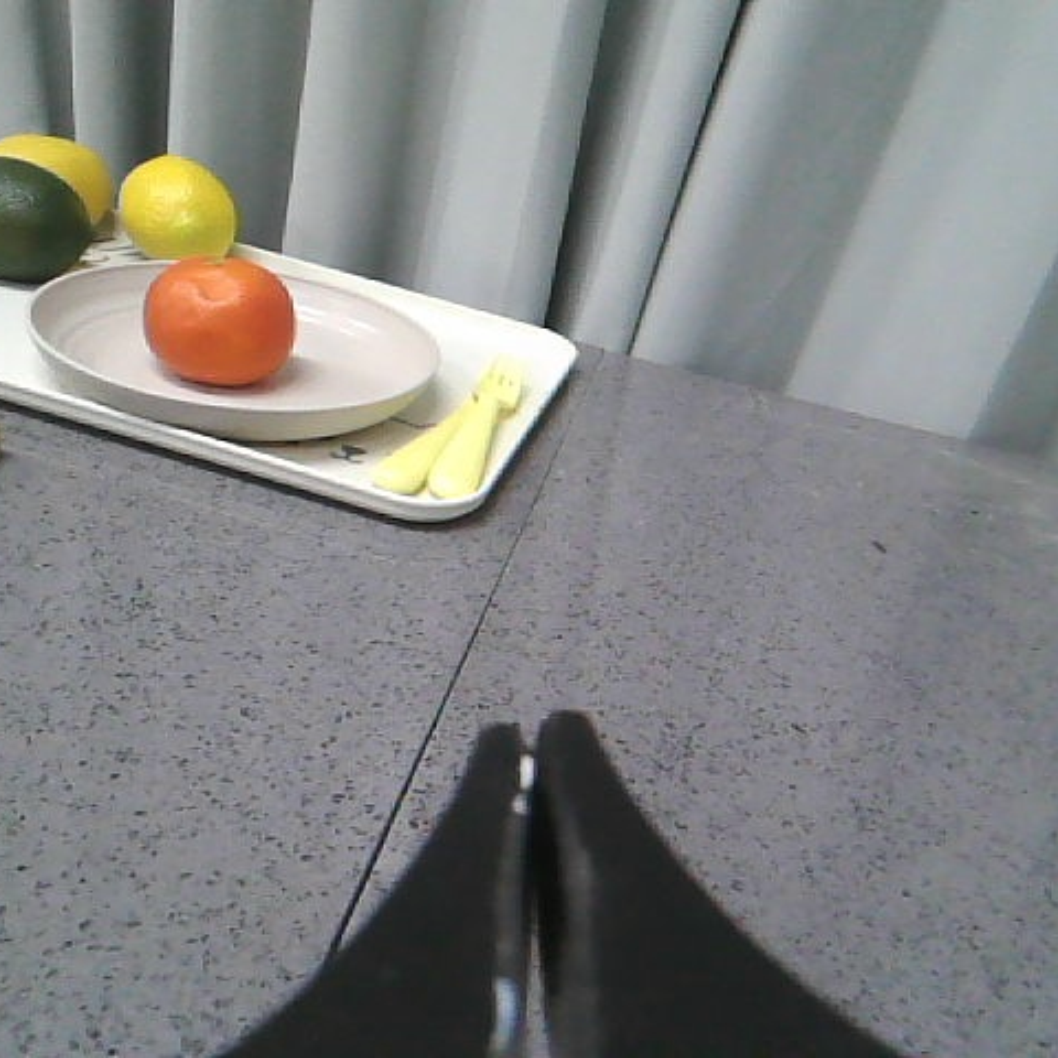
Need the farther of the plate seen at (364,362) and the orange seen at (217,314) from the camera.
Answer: Probably the plate.
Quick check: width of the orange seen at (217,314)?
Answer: roughly 6.9 centimeters
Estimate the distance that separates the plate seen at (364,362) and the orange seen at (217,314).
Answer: Around 10.6 centimeters, point to point.
